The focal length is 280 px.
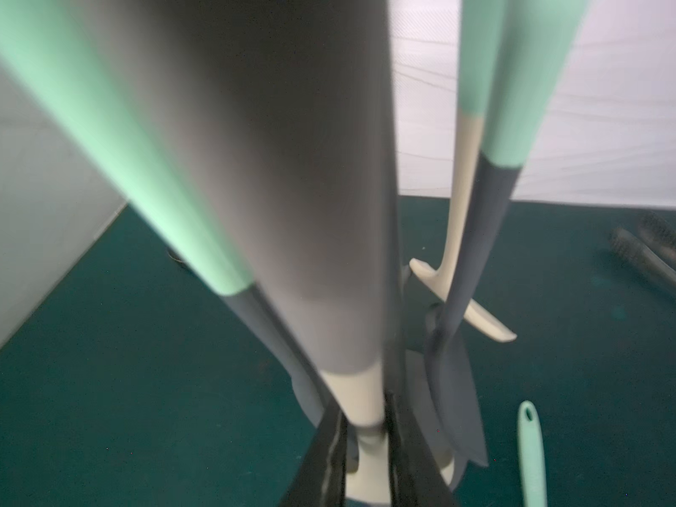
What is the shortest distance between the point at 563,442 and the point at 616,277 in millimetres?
219

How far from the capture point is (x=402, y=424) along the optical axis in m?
0.078

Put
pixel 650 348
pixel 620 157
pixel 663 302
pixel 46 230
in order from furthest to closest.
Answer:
1. pixel 46 230
2. pixel 620 157
3. pixel 663 302
4. pixel 650 348

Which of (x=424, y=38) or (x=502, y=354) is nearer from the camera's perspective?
(x=502, y=354)

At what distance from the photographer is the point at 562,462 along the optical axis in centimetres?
25.3

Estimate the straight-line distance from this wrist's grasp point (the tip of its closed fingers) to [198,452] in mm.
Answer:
317

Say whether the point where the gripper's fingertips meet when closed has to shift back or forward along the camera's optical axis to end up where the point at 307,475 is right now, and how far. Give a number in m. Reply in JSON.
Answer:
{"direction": "back", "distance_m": 0.031}

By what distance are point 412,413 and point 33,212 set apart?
68.1 centimetres

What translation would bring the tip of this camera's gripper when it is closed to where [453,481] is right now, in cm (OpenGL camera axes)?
(9.7, -14.4, -15.8)

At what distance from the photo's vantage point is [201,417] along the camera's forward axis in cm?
34.7

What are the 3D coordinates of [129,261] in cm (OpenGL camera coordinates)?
(-36.2, -1.2, -53.3)

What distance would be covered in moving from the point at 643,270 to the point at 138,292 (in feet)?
2.391

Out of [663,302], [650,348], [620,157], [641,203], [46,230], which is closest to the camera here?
[650,348]

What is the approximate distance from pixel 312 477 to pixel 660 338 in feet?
1.430

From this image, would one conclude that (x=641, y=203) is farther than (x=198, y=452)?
Yes

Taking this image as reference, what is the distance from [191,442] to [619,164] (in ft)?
2.100

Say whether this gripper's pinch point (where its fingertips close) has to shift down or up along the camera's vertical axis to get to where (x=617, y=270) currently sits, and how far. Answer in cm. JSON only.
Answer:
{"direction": "up", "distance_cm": 2.7}

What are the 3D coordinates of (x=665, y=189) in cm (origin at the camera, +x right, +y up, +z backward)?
(47.3, 8.7, -36.7)

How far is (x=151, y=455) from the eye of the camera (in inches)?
13.19

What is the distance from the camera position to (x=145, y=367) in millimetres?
401

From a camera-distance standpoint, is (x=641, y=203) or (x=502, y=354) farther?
(x=641, y=203)

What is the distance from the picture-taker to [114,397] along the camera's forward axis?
385mm

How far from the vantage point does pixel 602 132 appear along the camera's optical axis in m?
0.346

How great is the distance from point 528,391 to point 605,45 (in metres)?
0.367

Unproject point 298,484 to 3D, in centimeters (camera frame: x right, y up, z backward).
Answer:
(-0.8, -4.7, -6.4)

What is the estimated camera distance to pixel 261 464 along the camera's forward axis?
12.06 inches

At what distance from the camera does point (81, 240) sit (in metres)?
0.574
